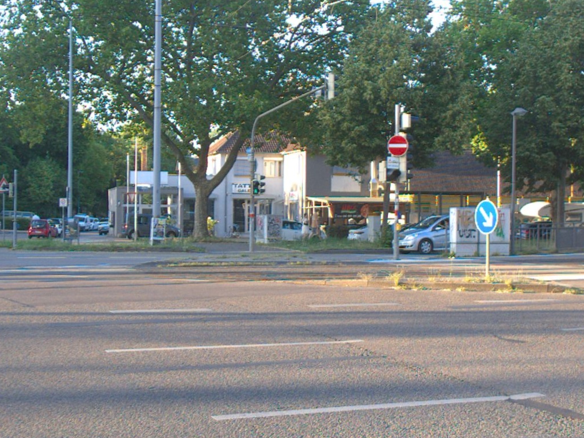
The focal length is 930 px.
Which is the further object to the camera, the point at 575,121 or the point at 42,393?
the point at 575,121

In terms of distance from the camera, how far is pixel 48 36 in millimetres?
42558

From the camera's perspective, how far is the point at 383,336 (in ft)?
32.3

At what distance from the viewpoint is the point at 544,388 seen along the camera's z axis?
7399 mm

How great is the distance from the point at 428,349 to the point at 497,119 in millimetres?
39987

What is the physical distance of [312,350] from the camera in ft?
28.8

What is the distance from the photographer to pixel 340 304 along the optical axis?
12.5 m

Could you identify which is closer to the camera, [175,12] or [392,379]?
[392,379]

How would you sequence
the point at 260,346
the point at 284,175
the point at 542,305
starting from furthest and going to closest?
the point at 284,175 > the point at 542,305 > the point at 260,346

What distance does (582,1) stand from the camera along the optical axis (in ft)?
149

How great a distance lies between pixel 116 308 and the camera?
11.2m

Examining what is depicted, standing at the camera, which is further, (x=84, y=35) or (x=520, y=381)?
(x=84, y=35)

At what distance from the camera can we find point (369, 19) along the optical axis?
48222mm

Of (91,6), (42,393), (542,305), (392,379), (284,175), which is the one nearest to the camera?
(42,393)

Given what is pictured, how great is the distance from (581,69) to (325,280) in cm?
3564

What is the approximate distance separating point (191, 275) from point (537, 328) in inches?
276

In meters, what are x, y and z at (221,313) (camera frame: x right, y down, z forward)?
(-0.85, 1.08, 11.08)

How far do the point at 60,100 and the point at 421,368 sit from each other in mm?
42035

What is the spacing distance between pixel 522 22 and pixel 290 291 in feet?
133

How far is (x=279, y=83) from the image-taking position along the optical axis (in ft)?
175

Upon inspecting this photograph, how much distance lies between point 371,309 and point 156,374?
5.02 meters

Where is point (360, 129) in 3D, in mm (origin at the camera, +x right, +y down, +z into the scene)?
(2976, -3747, 40823)

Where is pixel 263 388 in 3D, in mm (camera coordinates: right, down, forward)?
(-215, 1202, 6915)
